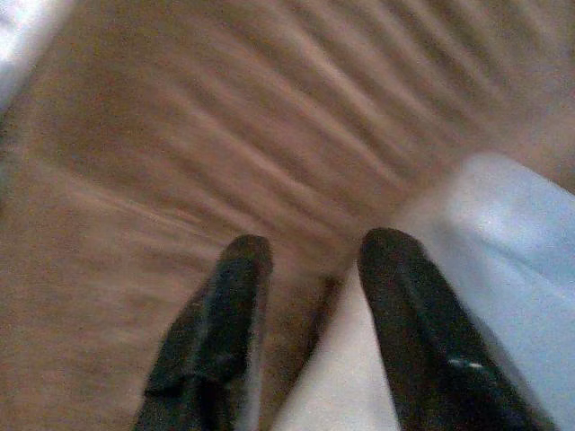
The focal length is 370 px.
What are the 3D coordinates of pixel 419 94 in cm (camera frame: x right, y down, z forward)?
(11.5, -10.7, 32.0)

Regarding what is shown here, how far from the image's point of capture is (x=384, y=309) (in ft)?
0.253

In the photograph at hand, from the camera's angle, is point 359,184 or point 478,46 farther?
point 359,184

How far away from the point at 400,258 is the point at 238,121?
0.269 metres

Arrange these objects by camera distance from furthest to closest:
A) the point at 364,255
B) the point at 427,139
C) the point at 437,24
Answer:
the point at 427,139 > the point at 437,24 > the point at 364,255

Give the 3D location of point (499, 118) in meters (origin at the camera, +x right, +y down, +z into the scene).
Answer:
(0.202, -0.092, 0.345)

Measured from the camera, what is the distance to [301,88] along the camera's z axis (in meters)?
0.312

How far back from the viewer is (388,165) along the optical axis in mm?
357

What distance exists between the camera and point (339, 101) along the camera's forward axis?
1.048 ft

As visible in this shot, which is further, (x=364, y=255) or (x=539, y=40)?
(x=539, y=40)

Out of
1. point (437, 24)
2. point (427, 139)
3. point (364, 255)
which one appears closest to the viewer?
point (364, 255)

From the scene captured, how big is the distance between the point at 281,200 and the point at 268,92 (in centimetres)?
10.2

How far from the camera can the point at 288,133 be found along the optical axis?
329mm

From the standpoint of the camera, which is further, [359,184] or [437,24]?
[359,184]

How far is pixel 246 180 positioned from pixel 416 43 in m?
0.187

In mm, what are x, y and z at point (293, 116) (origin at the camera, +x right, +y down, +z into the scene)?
(4, -88, 323)

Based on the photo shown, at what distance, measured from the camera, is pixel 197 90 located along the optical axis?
30.9 cm

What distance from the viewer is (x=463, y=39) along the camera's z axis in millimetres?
295

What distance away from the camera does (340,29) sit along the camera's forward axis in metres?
0.291

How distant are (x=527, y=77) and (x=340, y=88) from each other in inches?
6.70

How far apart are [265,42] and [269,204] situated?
0.474 feet

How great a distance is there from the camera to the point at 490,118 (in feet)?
1.129

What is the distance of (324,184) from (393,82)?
111 mm
